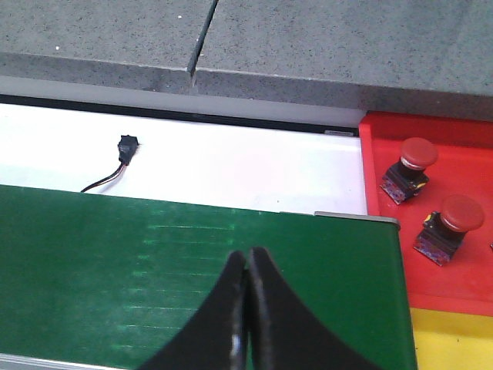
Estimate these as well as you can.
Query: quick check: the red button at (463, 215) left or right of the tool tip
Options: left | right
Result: right
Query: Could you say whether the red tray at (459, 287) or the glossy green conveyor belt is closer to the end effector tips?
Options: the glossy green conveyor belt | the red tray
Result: the glossy green conveyor belt
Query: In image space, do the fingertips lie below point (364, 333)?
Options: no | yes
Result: no
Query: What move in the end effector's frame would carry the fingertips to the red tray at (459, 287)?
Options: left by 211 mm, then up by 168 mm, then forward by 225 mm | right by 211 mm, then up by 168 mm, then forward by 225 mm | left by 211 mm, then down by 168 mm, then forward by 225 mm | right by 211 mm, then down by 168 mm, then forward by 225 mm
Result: right by 211 mm, then down by 168 mm, then forward by 225 mm
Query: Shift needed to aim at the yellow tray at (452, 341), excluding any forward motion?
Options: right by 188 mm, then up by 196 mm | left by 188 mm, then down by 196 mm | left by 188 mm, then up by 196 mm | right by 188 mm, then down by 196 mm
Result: right by 188 mm, then down by 196 mm
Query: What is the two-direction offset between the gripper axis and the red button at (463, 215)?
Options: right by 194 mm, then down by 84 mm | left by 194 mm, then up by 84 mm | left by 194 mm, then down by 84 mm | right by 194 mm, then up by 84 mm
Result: right by 194 mm, then down by 84 mm
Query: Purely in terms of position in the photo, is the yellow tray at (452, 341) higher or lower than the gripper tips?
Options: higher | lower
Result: lower
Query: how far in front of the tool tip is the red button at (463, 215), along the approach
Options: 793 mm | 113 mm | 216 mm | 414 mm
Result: 216 mm
